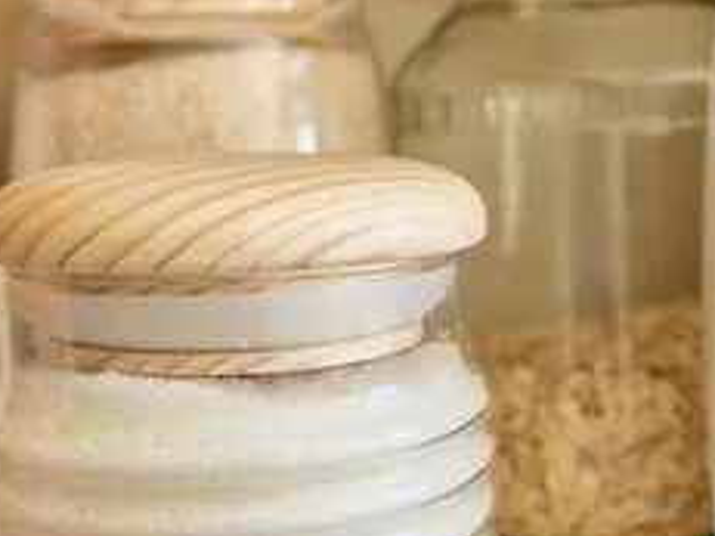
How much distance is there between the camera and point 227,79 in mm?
504

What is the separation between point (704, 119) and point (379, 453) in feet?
0.82

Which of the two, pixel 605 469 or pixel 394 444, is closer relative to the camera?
pixel 394 444

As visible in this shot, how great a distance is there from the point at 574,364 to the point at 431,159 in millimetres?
114

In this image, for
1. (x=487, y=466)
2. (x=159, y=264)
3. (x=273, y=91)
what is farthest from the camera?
(x=273, y=91)

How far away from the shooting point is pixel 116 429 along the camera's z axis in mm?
367

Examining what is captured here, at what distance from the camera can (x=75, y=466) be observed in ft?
1.21

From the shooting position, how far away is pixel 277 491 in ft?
1.19

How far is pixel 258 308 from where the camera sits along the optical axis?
366 millimetres

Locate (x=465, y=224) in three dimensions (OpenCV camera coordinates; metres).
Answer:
(0.03, -0.01, 0.39)

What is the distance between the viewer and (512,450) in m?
0.54

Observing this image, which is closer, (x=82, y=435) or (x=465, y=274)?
(x=82, y=435)

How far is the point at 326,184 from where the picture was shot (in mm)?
364

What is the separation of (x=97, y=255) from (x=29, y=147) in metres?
0.20

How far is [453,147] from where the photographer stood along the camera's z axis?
577 mm

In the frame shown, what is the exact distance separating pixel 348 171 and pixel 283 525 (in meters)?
0.10

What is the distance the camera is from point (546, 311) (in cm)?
56

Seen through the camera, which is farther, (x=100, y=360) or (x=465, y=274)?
(x=465, y=274)

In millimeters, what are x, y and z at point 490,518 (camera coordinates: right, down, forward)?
(42, 79, 422)

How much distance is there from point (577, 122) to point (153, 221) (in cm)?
25

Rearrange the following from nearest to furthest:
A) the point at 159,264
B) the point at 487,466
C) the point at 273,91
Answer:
the point at 159,264 → the point at 487,466 → the point at 273,91

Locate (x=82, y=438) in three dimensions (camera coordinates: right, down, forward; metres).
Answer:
(-0.07, 0.05, 0.37)

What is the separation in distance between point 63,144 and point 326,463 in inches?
8.4
